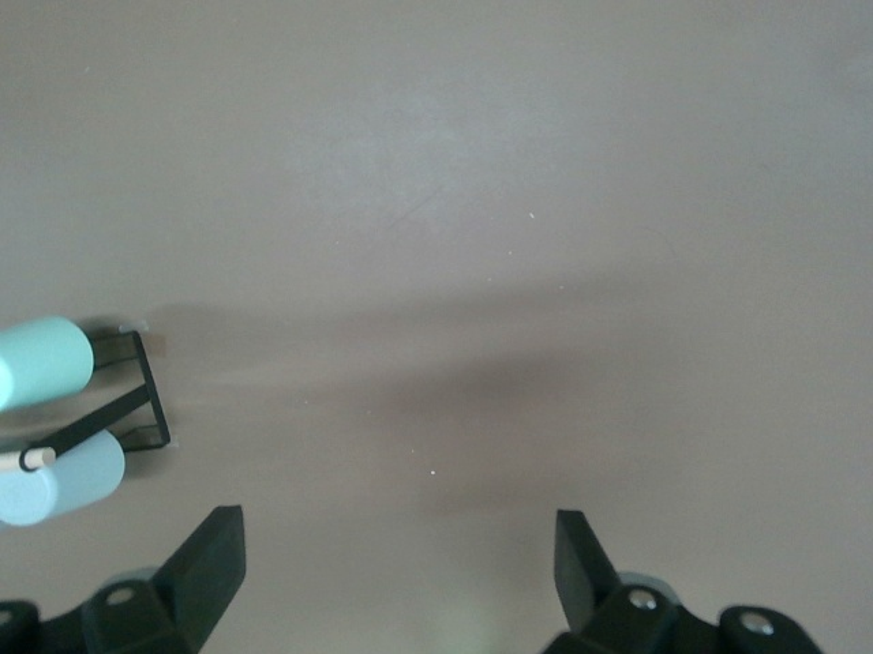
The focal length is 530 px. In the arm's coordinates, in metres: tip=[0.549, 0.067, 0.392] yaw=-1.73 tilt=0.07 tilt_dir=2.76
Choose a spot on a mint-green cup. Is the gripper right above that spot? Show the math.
Mint-green cup: at (44, 361)
Spot straight below the gripper: (431, 316)
Offset right in the picture ≈ -0.316 m
Offset up in the picture ≈ -0.014 m
Picture right, in the arm's axes = (cos(yaw), sin(yaw)) = (cos(-1.73), sin(-1.73)) = (-0.159, -0.987)
Picture up, in the arm's axes = (-sin(yaw), cos(yaw)) = (0.987, -0.159)
Move = offset right * picture right + offset up * picture up = -0.316 * (-0.159, -0.987) + (-0.014) * (0.987, -0.159) = (0.036, 0.314) m
Target = tip + move = (0.549, 0.067) + (0.036, 0.314) = (0.585, 0.381) m
Length of the move = sqrt(0.036^2 + 0.314^2) = 0.316 m
Lined up (within 0.02 m)? 0.316 >= 0.02, so no
